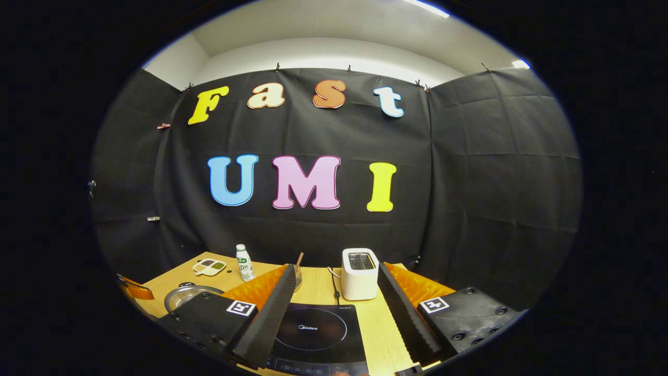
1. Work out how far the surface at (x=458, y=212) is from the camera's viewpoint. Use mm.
about 748 mm
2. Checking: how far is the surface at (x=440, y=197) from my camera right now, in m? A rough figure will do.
about 0.88 m
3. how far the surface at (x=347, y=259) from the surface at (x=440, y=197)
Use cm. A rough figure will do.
about 72 cm
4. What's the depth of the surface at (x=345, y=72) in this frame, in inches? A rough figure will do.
about 36 in
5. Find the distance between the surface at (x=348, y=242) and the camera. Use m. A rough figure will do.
about 0.92 m
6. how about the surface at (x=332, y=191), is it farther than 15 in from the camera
yes
